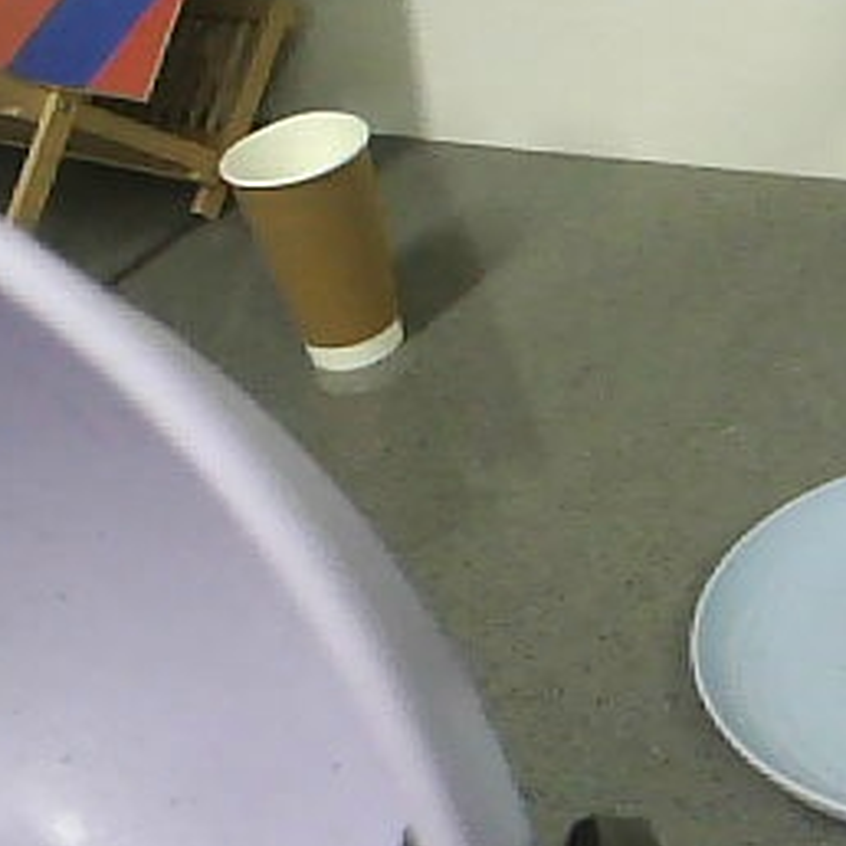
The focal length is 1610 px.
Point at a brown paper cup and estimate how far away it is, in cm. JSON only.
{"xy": [300, 175], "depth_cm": 96.5}
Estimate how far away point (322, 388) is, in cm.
96.2
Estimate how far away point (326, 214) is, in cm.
90.5
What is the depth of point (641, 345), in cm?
92.4
